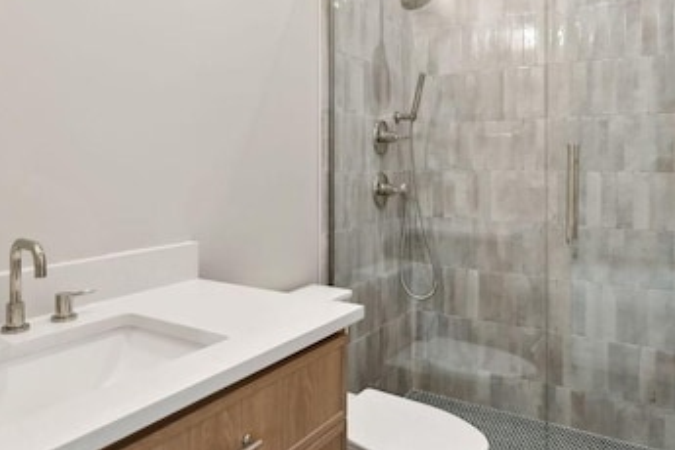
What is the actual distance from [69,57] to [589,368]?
2281mm

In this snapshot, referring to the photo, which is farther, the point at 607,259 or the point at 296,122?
the point at 607,259

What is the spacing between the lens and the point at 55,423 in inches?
27.7

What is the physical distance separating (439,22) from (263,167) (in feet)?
3.91

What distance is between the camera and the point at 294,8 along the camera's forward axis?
195 centimetres

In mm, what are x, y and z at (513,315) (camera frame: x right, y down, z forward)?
(752, 374, 2528)

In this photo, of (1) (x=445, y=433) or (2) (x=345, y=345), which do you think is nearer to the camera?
(2) (x=345, y=345)

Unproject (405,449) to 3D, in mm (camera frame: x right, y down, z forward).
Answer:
(178, 590, 1611)

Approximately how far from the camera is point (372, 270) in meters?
2.46

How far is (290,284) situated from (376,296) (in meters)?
0.55

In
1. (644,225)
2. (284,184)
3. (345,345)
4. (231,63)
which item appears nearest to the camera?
(345,345)

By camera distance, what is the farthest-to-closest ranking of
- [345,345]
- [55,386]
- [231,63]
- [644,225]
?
[644,225] > [231,63] > [345,345] > [55,386]

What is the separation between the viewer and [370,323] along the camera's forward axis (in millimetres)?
2445

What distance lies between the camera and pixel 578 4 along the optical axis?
226 cm

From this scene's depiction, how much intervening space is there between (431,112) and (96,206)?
1.66 meters

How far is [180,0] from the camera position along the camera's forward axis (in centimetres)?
146

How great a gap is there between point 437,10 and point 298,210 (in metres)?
1.16

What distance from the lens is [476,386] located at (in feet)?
8.43

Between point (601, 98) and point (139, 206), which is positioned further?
point (601, 98)

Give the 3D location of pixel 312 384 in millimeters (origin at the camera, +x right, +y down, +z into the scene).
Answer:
(-54, 309, 1160)

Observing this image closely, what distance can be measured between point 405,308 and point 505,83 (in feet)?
3.60

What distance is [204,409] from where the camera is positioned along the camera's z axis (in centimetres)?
89

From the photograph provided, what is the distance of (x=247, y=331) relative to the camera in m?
1.08
